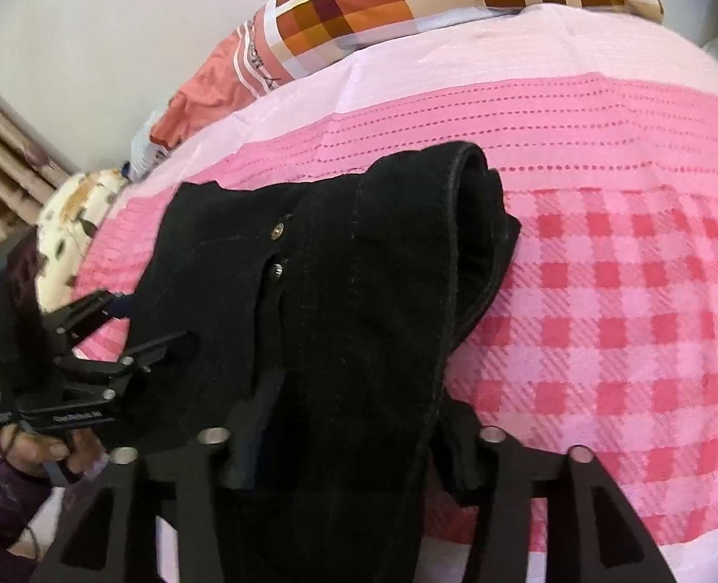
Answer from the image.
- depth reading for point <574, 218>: 4.7 in
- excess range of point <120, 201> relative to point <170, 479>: 20.4 in
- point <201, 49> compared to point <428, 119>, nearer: Point <428, 119>
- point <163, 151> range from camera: 20.8 in
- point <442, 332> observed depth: 3.3 in
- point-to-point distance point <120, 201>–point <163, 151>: 7.2 in
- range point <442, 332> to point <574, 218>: 3.8 in
